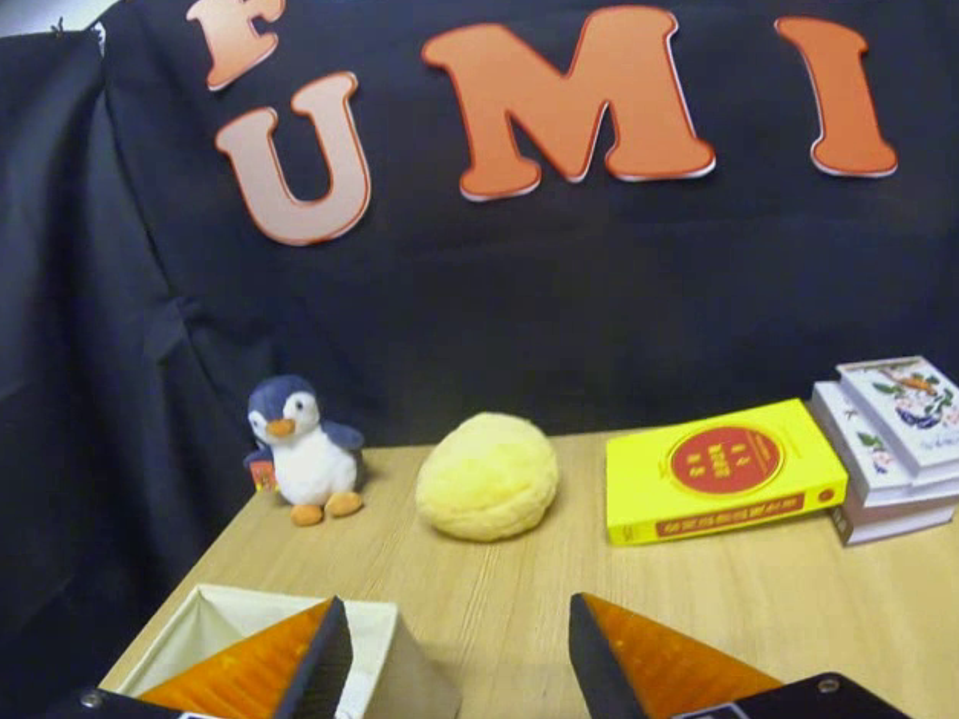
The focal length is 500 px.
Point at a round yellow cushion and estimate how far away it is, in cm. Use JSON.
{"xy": [488, 476], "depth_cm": 51.5}
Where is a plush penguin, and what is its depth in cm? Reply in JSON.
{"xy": [302, 448], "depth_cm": 64.5}
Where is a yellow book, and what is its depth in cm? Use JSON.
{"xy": [724, 470], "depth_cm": 48.3}
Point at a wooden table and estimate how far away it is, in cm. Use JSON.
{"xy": [835, 626], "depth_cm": 30.7}
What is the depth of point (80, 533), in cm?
74.5
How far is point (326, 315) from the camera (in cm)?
85.8
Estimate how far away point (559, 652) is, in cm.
39.1
